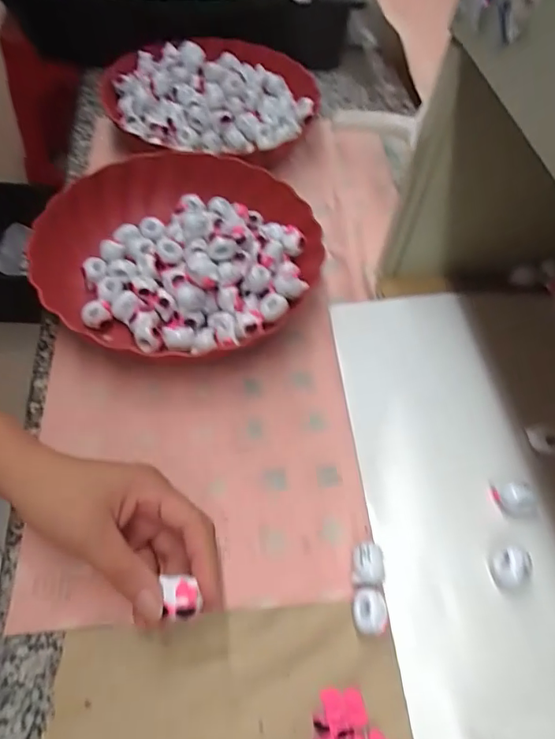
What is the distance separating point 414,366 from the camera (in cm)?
41.6

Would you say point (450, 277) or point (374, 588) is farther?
point (450, 277)

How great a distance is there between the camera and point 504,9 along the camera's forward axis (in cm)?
24.5

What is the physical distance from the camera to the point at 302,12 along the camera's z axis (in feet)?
2.070

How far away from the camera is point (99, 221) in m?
0.523

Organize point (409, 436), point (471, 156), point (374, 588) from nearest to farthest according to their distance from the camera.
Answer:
point (374, 588) < point (471, 156) < point (409, 436)

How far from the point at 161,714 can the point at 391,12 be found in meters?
0.861

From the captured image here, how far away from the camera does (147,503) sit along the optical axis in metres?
0.289

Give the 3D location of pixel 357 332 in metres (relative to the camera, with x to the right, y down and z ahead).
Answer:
(0.071, -0.033, 0.435)

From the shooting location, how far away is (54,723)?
27.7 centimetres

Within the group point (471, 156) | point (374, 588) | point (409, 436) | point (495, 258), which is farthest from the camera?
point (495, 258)

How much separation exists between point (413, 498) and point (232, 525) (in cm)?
13.5

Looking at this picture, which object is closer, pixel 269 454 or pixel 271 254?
pixel 269 454

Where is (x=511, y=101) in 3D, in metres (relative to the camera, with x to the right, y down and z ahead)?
(0.138, -0.159, 0.289)

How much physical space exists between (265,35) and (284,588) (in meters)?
0.675

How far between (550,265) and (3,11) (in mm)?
1629

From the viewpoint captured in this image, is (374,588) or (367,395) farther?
(367,395)

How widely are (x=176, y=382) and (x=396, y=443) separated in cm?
18.5

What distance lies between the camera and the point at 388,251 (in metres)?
0.443

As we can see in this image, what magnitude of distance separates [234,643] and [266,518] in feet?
0.266

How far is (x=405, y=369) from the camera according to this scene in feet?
1.365

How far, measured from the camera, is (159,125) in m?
0.546

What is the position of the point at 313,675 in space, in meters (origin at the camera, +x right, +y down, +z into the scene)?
(0.021, 0.183, 0.293)
